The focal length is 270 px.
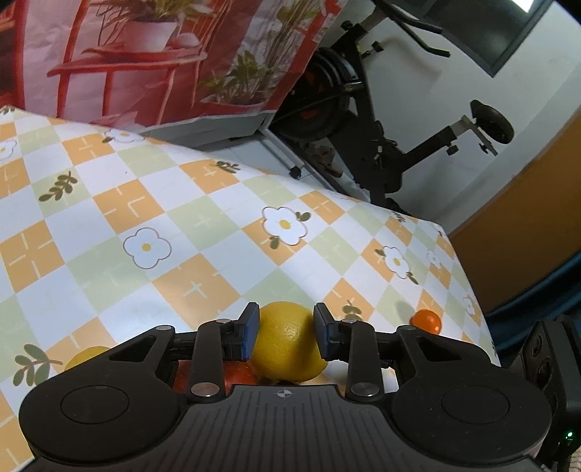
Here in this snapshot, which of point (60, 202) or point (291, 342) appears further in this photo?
point (60, 202)

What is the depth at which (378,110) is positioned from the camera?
3.954 feet

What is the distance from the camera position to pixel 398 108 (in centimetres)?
114.5

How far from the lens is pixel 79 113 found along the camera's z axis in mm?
471

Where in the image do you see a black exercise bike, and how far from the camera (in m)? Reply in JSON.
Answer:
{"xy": [381, 138], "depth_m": 0.861}

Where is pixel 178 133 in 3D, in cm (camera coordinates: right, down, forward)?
(-36.7, -38.8, 83.1)

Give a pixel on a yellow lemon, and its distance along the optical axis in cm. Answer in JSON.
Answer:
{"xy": [291, 345], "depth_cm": 15.4}

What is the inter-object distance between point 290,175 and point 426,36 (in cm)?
101.2

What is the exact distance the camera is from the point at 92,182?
8.70 inches

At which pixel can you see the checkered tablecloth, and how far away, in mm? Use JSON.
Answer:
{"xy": [182, 225], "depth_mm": 248}

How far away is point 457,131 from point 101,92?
1175mm

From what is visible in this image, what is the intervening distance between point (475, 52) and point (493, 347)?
4.395ft

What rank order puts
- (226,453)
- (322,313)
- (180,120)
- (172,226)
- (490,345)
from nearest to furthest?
(226,453)
(322,313)
(172,226)
(490,345)
(180,120)

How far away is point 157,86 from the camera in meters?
0.600

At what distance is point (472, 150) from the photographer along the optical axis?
1.017m

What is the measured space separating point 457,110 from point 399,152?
16.71 inches

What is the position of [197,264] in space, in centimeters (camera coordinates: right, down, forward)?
(-7.8, 1.7, 23.3)

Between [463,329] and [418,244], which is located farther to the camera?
[418,244]

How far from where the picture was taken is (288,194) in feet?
1.152

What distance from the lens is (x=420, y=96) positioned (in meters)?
1.053
